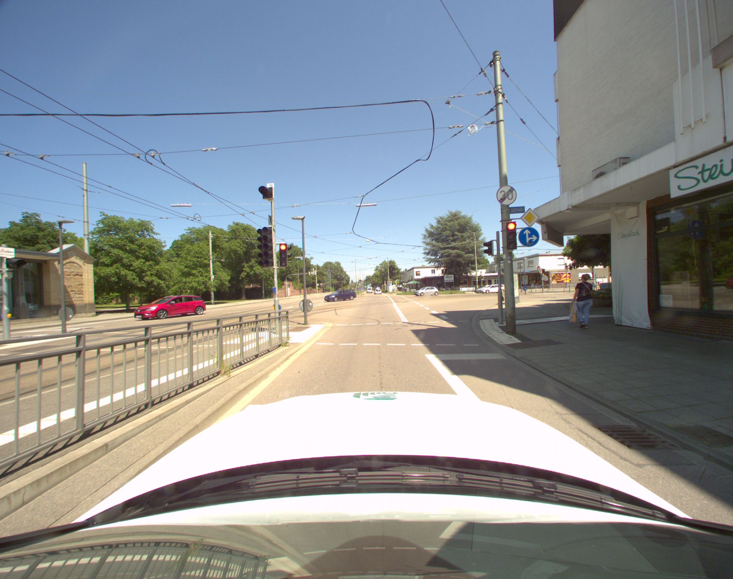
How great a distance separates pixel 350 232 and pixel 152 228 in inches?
871

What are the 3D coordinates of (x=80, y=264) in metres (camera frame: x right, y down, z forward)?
(-22.05, -1.78, 20.75)

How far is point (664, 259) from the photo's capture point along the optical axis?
7044 mm

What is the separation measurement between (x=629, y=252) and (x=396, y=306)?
15.4 meters

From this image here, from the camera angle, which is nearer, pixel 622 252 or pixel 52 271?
pixel 622 252

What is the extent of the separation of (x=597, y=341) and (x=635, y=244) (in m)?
3.09

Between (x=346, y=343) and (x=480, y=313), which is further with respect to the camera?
(x=480, y=313)

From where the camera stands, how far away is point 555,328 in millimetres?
8341

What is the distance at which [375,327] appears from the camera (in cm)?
1068

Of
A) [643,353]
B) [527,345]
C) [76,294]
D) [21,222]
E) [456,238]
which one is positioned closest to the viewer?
[643,353]

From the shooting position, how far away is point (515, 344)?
6.99m

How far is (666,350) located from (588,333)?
2.07 m

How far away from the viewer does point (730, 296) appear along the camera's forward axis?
18.5 feet

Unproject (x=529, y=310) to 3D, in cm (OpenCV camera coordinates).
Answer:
(791, 112, 1374)

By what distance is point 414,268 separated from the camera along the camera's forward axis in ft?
251

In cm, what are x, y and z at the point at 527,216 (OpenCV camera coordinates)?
(466, -210, 819)

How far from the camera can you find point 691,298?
640cm

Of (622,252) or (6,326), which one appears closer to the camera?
(622,252)

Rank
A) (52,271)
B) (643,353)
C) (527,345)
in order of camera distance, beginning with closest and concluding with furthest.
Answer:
(643,353)
(527,345)
(52,271)

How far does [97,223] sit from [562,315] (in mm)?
36948

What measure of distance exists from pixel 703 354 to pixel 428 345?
196 inches

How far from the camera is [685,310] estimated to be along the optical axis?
20.6ft

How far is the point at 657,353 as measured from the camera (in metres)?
5.11
